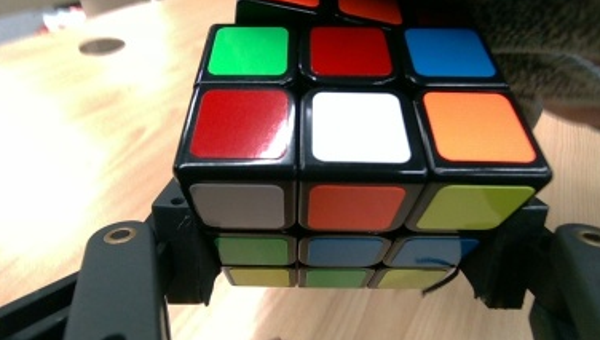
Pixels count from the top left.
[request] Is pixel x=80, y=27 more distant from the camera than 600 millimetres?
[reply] No.
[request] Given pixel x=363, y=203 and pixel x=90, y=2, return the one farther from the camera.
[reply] Pixel x=90, y=2.
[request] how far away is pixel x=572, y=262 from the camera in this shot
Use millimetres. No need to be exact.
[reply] Approximately 62 millimetres.
